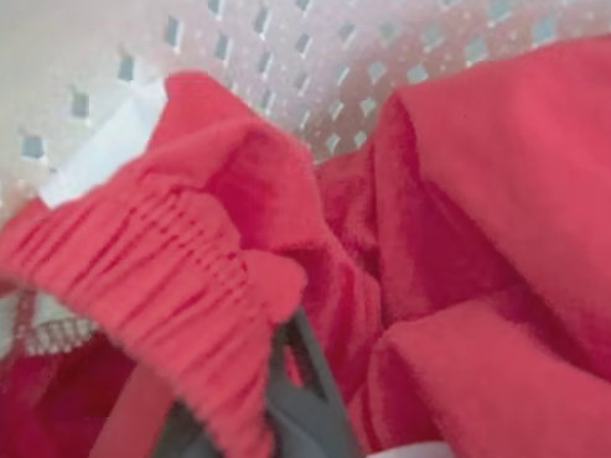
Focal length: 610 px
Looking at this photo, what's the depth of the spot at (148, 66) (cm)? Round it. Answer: 13 cm or so.
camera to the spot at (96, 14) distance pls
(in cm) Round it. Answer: The spot at (96, 14) sits about 11 cm away.
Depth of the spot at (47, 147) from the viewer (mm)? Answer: About 122 mm.
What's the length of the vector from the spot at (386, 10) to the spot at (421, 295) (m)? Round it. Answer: That's roughly 0.07 m.
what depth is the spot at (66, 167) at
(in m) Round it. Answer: Roughly 0.13 m.
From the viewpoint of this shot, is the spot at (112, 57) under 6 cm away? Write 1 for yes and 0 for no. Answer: 0
